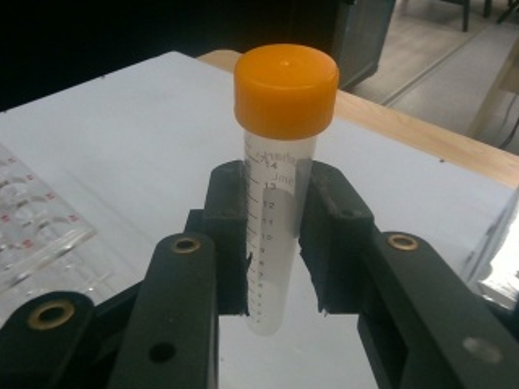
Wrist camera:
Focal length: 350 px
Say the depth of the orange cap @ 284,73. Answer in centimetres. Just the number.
6.0
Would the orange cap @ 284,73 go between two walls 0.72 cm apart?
no
